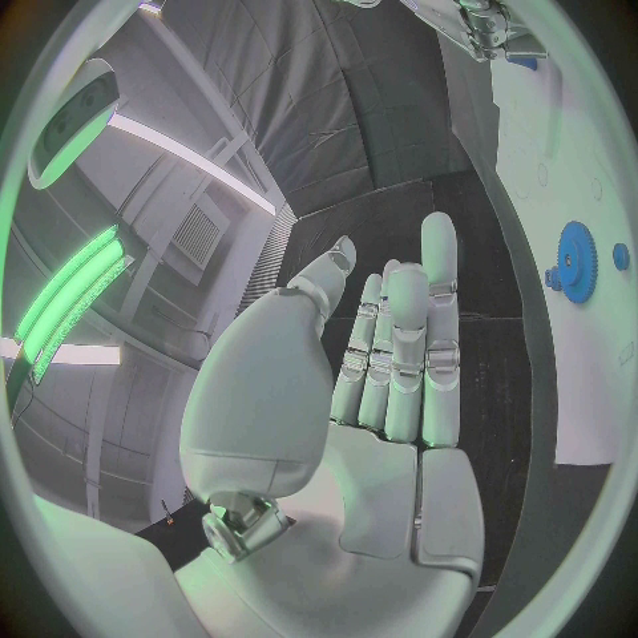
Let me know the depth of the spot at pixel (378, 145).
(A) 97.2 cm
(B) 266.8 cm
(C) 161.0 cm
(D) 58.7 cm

(A) 97.2 cm

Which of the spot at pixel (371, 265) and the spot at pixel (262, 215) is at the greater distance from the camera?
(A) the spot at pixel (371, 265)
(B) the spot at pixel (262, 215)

(B) the spot at pixel (262, 215)

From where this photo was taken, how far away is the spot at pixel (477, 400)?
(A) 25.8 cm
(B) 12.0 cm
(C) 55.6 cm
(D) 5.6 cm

(C) 55.6 cm

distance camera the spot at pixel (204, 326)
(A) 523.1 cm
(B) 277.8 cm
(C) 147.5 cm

(C) 147.5 cm

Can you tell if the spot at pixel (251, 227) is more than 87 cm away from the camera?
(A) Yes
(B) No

(A) Yes

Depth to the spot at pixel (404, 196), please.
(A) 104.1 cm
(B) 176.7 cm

(A) 104.1 cm

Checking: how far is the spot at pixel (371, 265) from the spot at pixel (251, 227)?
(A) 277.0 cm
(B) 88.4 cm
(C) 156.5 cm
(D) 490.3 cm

(C) 156.5 cm

